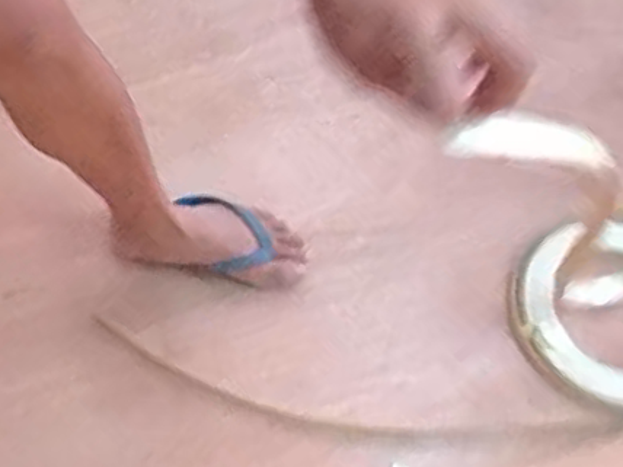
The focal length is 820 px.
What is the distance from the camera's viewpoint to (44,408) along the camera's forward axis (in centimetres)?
97.0

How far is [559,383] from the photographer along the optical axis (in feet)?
3.30

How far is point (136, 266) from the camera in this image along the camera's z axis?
1.03 metres

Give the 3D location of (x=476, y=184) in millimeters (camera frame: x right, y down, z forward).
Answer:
(209, -65, 1112)

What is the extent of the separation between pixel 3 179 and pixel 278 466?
0.53 metres

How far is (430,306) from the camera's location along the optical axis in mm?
1068

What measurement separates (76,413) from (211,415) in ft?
0.55

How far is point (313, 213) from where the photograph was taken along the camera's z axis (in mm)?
1122

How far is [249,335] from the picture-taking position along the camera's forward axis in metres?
1.03

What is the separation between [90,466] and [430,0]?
2.388 feet

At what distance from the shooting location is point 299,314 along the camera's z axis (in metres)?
1.06

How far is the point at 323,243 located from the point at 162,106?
0.32 meters

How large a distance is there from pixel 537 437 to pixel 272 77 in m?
0.59

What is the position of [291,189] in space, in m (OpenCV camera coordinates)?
(-0.030, -0.060, 1.137)

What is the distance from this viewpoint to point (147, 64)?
48.01 inches

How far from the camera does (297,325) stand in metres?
1.05

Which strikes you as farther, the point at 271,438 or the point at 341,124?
the point at 341,124

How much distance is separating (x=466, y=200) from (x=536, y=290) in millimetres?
153

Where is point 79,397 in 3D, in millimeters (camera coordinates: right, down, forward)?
(-283, 200, 975)

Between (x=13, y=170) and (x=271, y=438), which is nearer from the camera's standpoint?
(x=271, y=438)
